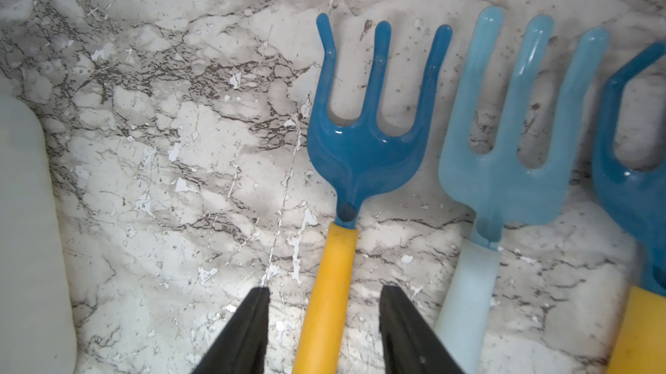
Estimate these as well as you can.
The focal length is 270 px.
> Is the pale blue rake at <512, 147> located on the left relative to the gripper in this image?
no
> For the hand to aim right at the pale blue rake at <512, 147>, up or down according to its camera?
up
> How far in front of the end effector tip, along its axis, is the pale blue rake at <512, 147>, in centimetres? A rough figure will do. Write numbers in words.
seven centimetres
